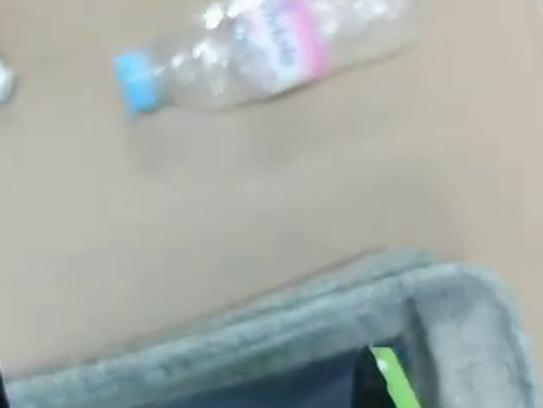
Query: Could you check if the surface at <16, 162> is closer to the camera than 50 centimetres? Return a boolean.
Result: true
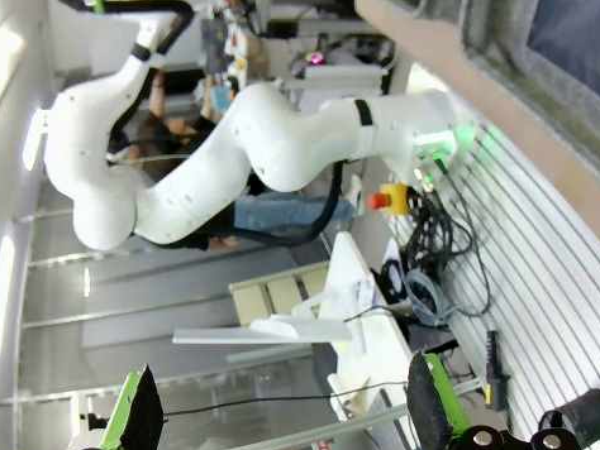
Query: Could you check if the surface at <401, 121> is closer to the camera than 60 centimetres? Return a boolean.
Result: false
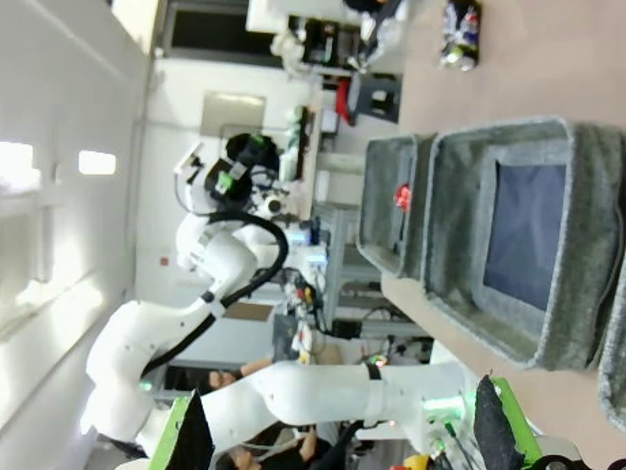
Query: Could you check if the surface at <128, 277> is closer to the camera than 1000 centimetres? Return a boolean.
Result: true
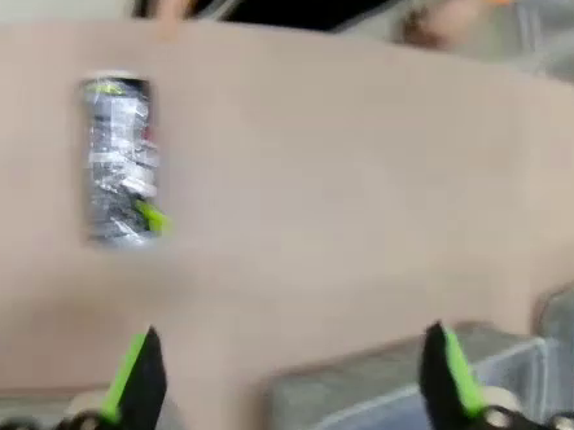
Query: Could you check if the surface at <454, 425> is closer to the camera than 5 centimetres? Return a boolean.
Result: false
